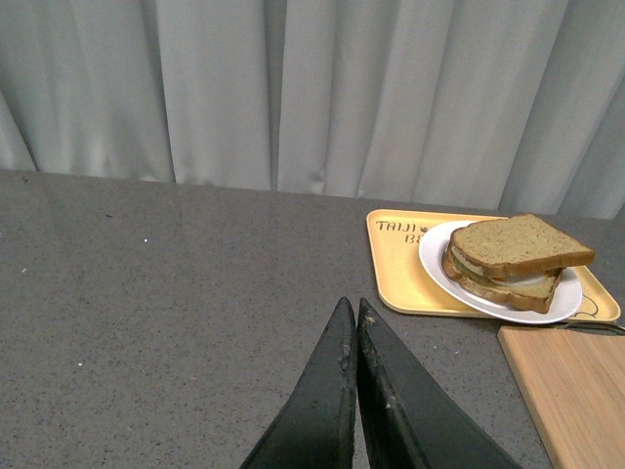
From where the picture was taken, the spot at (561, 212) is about 715 mm away.
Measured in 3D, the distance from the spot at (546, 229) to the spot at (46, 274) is 648 mm.
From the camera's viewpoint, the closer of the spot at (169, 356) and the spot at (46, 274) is the spot at (169, 356).
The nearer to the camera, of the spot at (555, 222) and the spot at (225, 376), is the spot at (225, 376).
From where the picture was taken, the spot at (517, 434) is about 353 mm away.
